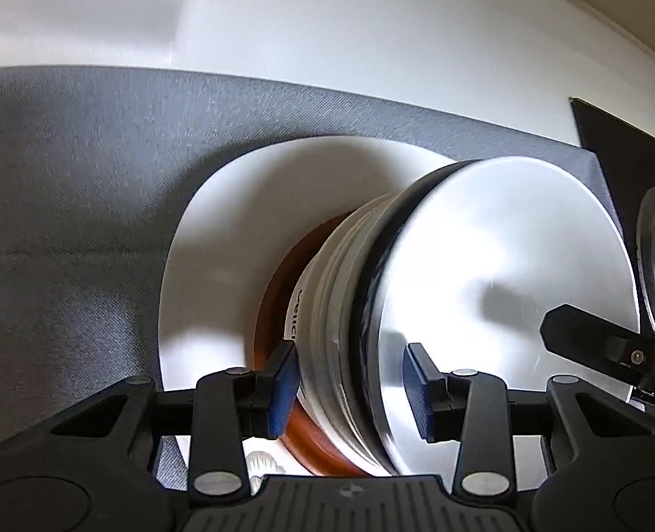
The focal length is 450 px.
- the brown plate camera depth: 206 mm
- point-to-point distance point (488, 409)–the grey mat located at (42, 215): 208 mm
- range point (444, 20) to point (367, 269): 308 mm
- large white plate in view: 1
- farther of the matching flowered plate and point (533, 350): can't see any matching flowered plate
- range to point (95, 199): 202 mm
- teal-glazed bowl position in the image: not visible
